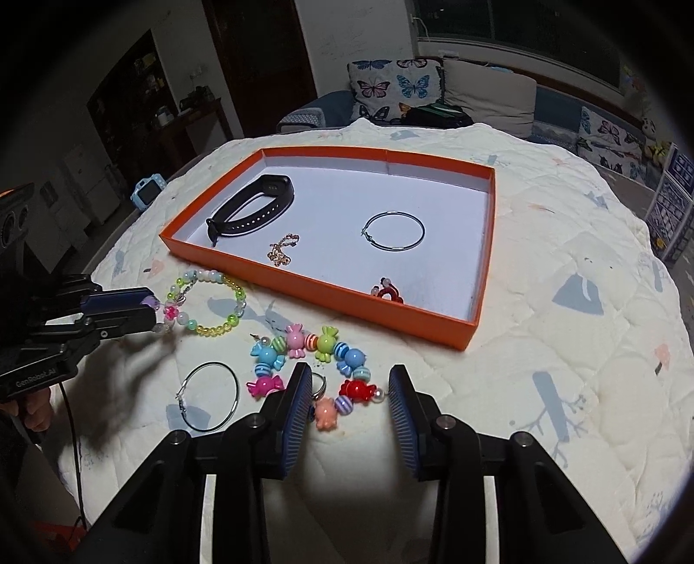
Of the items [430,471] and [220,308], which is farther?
[220,308]

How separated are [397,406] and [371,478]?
4.3 centimetres

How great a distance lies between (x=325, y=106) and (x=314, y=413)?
5.348 feet

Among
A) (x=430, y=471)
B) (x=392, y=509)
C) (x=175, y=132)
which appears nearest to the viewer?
(x=430, y=471)

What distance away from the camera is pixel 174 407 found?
0.143m

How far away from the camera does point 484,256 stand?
16.9cm

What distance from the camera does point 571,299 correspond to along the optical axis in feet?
0.463

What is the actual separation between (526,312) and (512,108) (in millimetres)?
1770

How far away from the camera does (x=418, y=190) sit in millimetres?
245

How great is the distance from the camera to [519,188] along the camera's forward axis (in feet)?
0.751

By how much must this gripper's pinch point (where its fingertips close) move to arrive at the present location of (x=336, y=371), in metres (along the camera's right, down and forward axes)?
(-0.008, 0.004, 0.021)

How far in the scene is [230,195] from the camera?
29.8cm

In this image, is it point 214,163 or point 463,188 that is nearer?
point 463,188

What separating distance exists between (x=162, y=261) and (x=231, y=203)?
10.3 centimetres

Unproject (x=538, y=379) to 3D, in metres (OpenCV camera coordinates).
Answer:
(0.107, 0.045, 0.118)

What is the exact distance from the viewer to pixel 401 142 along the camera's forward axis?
33.2cm

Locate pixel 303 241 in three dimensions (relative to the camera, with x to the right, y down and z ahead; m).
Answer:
(-0.038, -0.050, 0.221)

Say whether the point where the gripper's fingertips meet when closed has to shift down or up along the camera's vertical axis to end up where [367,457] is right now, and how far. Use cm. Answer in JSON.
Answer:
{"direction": "down", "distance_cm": 4.1}

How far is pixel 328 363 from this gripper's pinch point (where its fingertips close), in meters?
0.028

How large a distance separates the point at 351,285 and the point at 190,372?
0.428ft

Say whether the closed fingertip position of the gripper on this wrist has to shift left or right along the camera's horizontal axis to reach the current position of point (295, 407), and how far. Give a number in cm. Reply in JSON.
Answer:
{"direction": "left", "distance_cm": 2.1}

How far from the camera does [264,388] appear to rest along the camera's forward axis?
5.45 inches

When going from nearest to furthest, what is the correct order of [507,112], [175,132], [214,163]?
[214,163]
[507,112]
[175,132]

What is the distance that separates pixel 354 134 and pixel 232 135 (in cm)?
259.4

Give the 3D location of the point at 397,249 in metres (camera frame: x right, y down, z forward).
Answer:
(0.037, -0.039, 0.198)

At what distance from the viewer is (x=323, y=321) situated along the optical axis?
0.172 metres

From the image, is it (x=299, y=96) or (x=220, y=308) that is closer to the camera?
(x=220, y=308)
